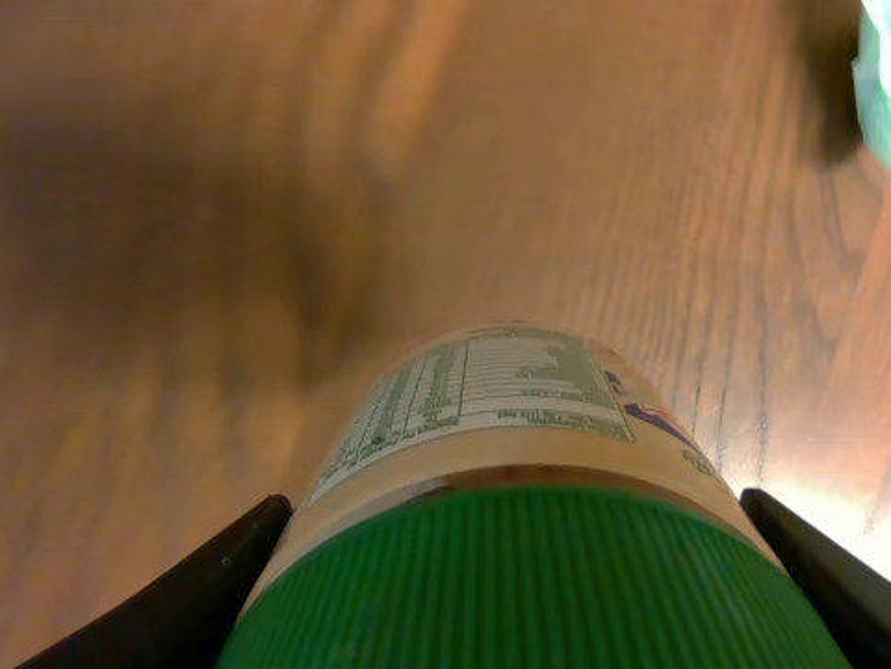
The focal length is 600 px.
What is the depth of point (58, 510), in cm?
19.1
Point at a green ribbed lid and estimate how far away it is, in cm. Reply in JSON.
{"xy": [541, 575], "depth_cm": 5.2}
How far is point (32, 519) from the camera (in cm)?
19.0
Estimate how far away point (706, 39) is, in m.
0.235
